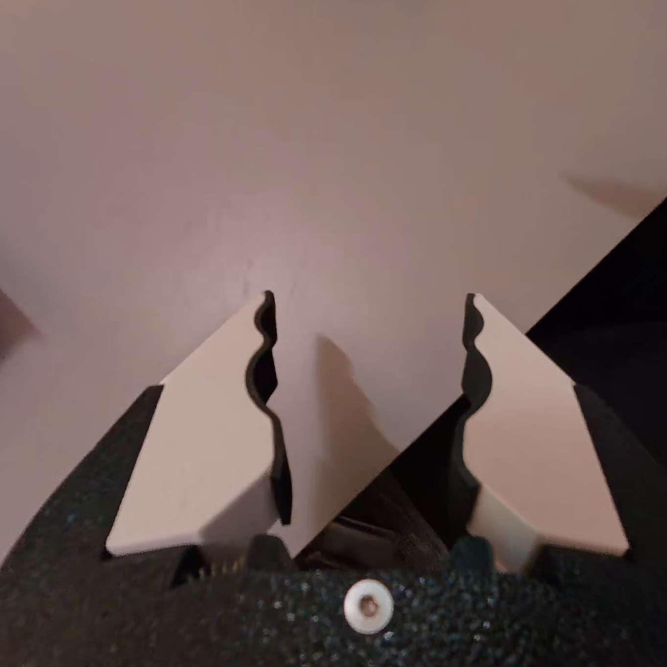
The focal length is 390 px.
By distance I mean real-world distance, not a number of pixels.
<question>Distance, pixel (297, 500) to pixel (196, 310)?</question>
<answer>107mm.</answer>
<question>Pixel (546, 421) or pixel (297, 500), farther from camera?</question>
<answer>Pixel (297, 500).</answer>
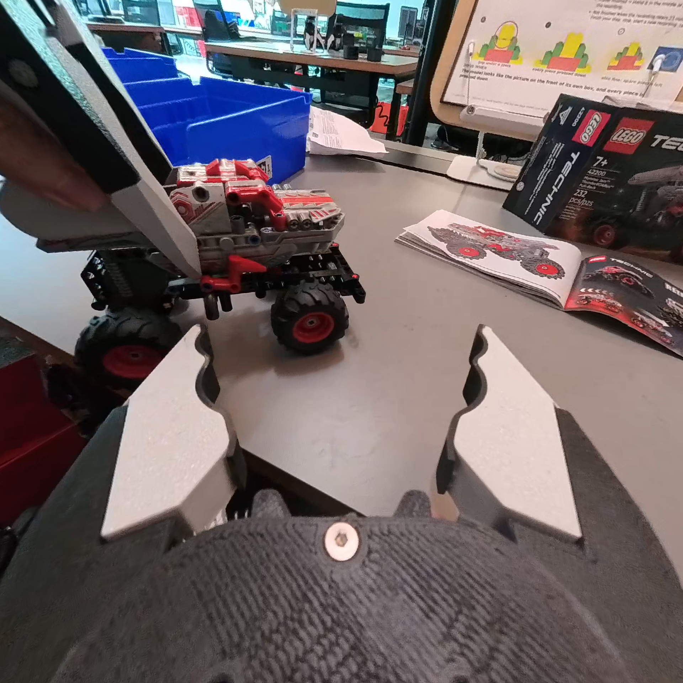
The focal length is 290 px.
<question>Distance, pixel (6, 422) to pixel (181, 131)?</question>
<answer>658mm.</answer>
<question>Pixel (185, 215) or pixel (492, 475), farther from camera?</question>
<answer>Pixel (185, 215).</answer>
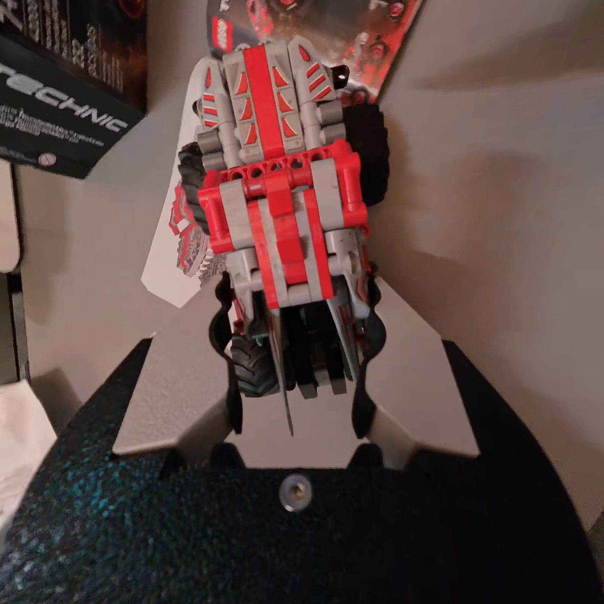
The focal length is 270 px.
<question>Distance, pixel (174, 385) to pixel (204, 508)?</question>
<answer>35mm.</answer>
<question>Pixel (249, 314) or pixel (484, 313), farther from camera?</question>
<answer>Pixel (484, 313).</answer>
